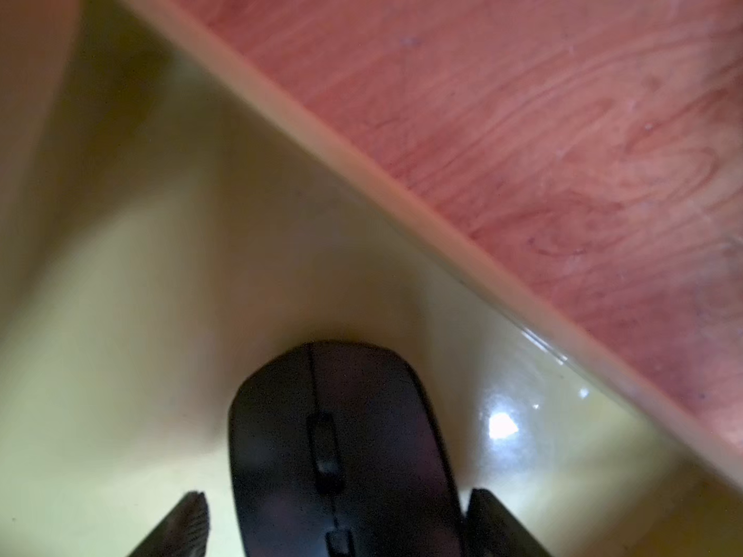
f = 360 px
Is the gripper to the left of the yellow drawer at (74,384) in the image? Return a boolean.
False

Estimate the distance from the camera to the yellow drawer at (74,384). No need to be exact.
5 inches.

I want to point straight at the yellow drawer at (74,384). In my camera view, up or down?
Up, in the camera frame.

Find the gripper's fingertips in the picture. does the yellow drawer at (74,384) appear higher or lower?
The yellow drawer at (74,384) is higher in the picture.

